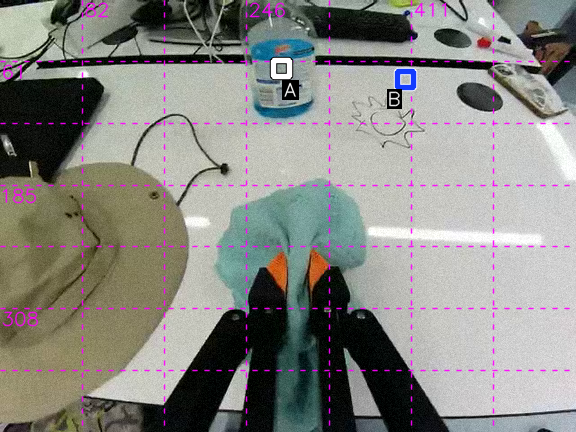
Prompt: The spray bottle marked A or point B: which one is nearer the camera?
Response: The spray bottle marked A.

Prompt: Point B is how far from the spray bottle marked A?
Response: About 29.0cm.

